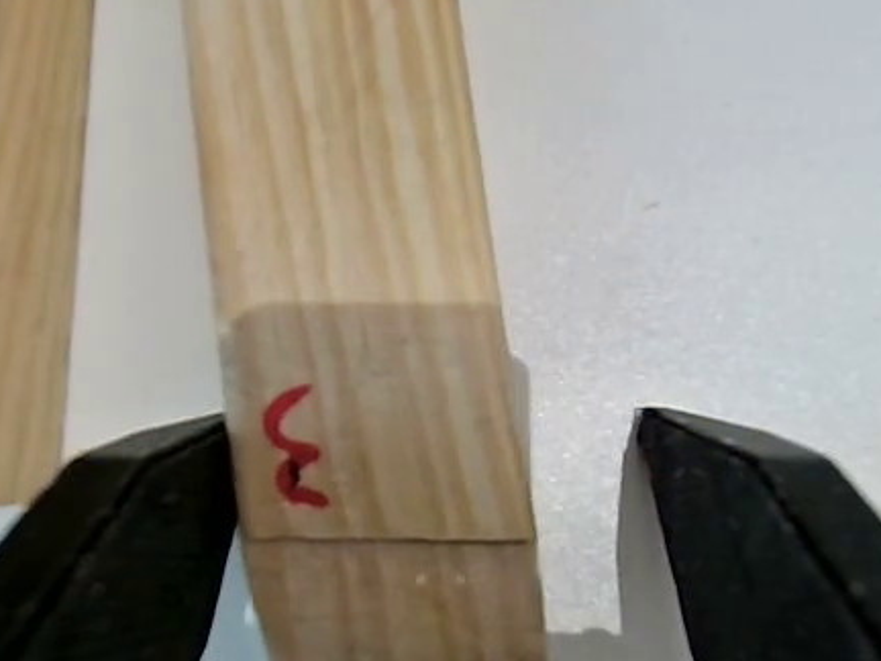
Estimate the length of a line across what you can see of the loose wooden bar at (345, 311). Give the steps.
Actual span ~ 3.9 cm
Opposite edges: (218, 326), (498, 294)
Span in the image = sqrt((498 - 218)**2 + (326 - 294)**2) = 282 px
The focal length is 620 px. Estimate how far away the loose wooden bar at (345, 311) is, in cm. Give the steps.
Distance = focal length * actual span / span in the image = 620 * 3.9 / 282 = 8.6 cm
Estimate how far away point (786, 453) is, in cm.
7.1
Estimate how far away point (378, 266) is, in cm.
8.5
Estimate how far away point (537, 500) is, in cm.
10.2
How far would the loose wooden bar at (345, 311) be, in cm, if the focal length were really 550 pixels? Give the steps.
Distance = focal length * actual span / span in the image = 550 * 3.9 / 282 = 7.6 cm
